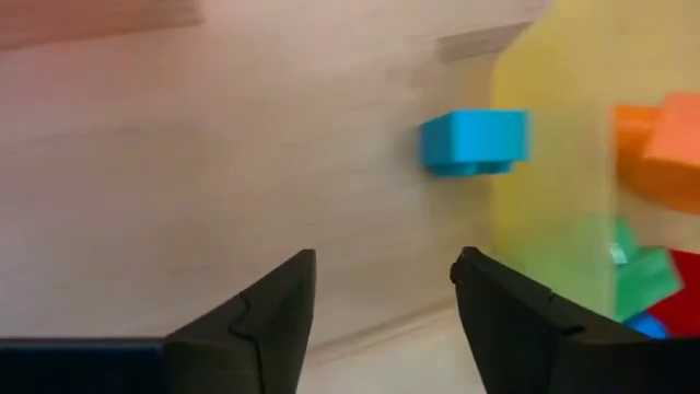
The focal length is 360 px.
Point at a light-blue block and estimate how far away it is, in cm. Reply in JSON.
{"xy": [473, 143], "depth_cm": 13.0}
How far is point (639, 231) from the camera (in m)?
0.185
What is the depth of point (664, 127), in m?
0.147
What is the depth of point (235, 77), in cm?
14.2
